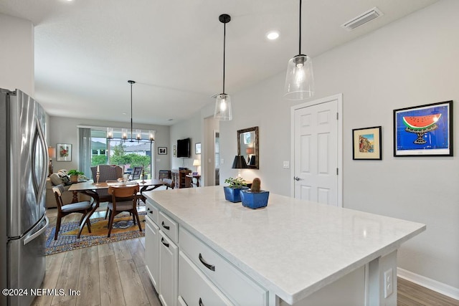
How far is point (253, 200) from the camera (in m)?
1.570
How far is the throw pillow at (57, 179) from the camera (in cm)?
514.8
